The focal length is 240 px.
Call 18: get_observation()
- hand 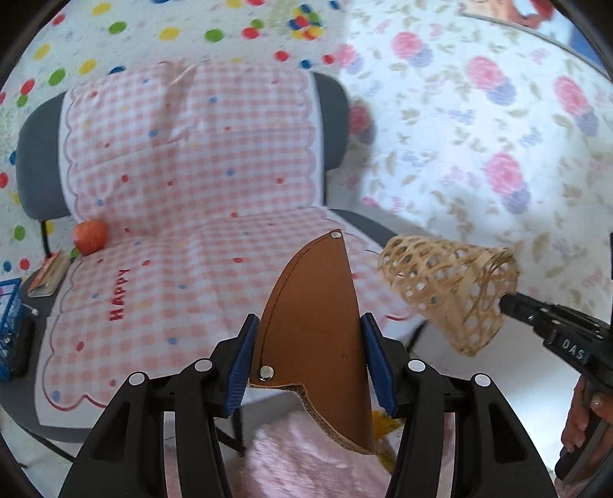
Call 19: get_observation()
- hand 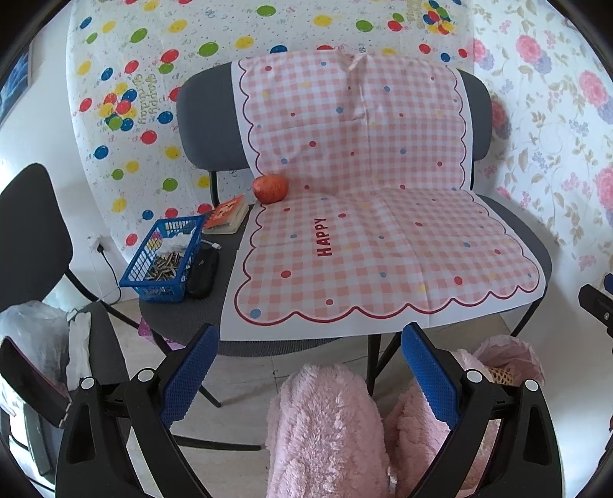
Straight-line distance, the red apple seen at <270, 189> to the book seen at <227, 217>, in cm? Around 12.2 centimetres
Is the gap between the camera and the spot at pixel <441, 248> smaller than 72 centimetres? Yes
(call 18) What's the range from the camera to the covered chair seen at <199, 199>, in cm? Around 44.4 centimetres
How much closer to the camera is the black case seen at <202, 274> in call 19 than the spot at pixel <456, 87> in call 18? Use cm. 6.5 centimetres
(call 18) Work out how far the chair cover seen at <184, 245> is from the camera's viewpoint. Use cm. Around 36.2 centimetres
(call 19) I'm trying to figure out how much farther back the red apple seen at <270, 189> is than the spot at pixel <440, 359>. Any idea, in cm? Around 42.8 centimetres
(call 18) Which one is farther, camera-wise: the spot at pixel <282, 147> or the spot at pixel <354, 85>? The spot at pixel <354, 85>
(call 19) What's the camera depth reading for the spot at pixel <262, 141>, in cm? Around 47.1 centimetres
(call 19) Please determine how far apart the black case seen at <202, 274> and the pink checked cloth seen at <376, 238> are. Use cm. Around 28.4 centimetres
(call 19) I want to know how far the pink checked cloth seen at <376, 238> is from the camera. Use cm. Around 38.2 centimetres
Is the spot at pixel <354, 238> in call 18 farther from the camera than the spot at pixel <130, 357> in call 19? No
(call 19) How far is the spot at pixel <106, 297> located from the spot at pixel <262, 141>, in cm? Around 107.2 centimetres
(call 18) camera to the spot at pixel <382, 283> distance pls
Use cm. Around 34.4 centimetres
